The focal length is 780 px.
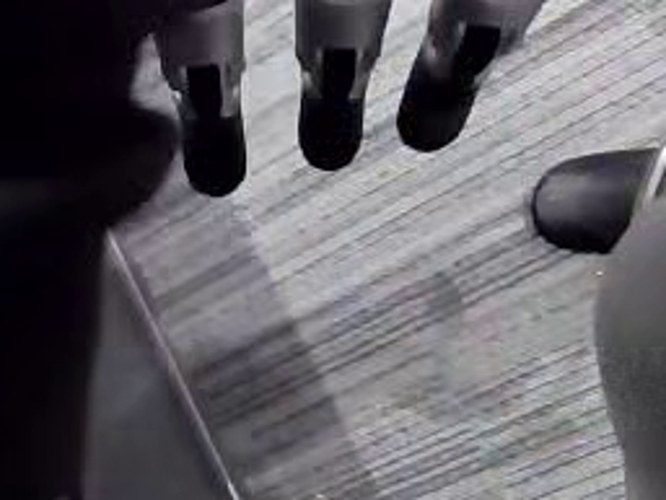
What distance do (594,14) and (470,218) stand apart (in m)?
0.17

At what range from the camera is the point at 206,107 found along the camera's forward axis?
0.508 feet

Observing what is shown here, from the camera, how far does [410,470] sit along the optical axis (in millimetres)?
656

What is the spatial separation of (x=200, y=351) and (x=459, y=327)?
22.6cm

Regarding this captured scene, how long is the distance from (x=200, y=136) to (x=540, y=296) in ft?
1.71

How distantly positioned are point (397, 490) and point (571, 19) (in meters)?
0.39

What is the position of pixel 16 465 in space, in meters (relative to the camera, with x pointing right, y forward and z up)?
(-0.026, 0.061, -0.018)

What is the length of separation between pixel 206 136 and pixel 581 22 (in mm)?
545

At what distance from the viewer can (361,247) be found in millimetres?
671

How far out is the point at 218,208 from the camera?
0.70m

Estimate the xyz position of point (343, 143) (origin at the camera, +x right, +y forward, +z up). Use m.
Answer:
(0.002, 0.181, 0.023)

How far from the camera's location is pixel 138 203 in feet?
0.21

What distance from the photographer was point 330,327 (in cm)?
67.3

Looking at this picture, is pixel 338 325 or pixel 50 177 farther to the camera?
pixel 338 325

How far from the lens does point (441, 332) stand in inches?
25.81

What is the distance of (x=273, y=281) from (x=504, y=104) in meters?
0.23

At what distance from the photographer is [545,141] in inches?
25.46

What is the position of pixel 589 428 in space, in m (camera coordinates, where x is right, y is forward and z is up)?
(0.197, 0.632, -0.141)

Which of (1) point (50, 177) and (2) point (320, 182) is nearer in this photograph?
(1) point (50, 177)

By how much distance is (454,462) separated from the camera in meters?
0.65
